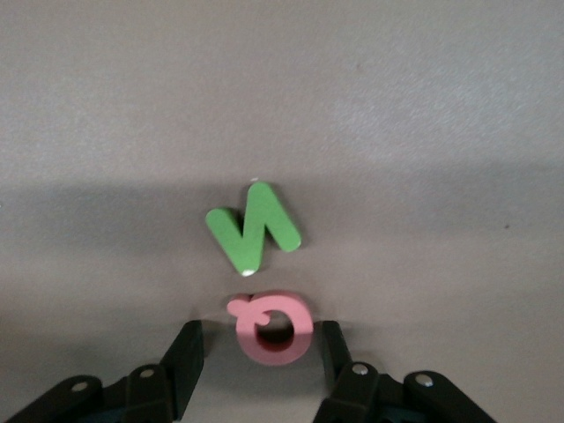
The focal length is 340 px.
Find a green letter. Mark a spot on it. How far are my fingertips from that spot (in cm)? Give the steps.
Where the fingertips would meet: at (261, 337), depth: about 16.4 cm
Green letter: at (265, 211), depth: about 14.0 cm
Forward = object depth - fingertip depth = 14.0 - 16.4 = -2.4 cm
Right of the fingertips: about 0.3 cm
Down from the fingertips: about -6.0 cm
Total distance = sqrt(forward^2 + right^2 + down^2) = sqrt((-2.4)^2 + 0.3^2 + (-6.0)^2) = 6.5 cm
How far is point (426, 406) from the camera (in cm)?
9.4
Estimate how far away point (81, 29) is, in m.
0.14
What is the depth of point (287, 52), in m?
0.14
